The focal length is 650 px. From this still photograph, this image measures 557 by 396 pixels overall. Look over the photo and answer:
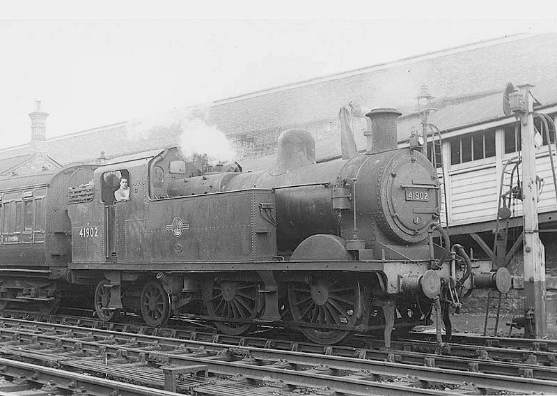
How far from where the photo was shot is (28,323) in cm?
1185

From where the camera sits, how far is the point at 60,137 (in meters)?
42.1

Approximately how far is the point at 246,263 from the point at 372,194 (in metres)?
2.00

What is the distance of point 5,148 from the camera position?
150 feet

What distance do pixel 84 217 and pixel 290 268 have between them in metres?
5.09

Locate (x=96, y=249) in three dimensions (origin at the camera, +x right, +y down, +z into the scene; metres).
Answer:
(-3.22, 0.91, 11.45)

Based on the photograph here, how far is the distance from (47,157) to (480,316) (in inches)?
1031

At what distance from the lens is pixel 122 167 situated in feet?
36.4

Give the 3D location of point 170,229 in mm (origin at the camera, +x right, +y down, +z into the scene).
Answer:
(-1706, 499, 10188)

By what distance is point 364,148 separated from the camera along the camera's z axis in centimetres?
1498

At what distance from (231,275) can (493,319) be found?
20.1 feet

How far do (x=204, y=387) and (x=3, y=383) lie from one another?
2.32 m

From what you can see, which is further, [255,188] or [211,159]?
[211,159]

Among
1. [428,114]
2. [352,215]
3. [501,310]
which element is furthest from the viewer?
[428,114]

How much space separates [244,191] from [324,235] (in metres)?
1.35

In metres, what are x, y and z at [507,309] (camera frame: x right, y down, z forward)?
(4.72, 2.29, 13.31)

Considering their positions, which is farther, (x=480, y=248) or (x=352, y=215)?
(x=480, y=248)

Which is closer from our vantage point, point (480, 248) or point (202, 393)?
point (202, 393)

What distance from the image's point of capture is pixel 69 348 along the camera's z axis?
8.98 meters

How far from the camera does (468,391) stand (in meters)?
5.90

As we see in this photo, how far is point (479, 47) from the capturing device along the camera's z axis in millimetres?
22344

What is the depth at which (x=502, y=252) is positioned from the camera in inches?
404

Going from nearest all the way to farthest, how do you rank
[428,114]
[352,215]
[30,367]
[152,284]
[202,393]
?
[202,393], [30,367], [352,215], [152,284], [428,114]
